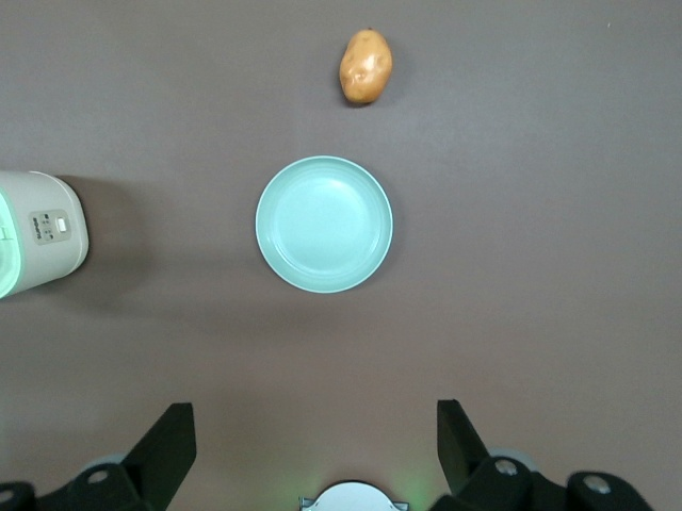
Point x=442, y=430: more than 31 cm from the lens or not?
No.
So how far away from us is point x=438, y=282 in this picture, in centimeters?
62.7 cm.
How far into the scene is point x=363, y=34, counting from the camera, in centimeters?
53.4 cm.
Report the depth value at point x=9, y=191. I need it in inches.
19.3 in.
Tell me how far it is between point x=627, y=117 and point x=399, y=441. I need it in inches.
23.6 in.
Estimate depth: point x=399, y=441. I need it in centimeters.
67.6 cm.
